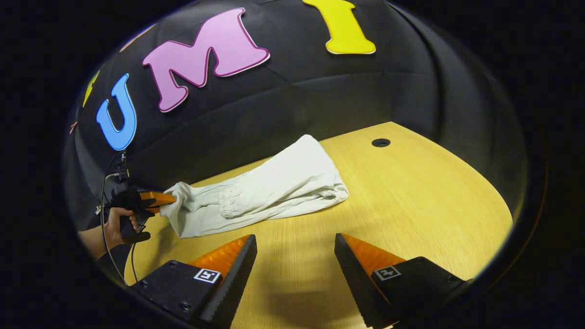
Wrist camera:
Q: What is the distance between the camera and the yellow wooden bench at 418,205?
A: 18.1 centimetres.
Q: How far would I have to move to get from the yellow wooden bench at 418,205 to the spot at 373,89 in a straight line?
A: 42.5 centimetres.
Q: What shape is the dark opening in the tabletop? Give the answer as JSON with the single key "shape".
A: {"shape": "round"}
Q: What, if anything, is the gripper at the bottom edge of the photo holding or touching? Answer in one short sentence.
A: It is not holding anything; its jaws are open and empty.
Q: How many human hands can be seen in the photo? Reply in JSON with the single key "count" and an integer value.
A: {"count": 1}
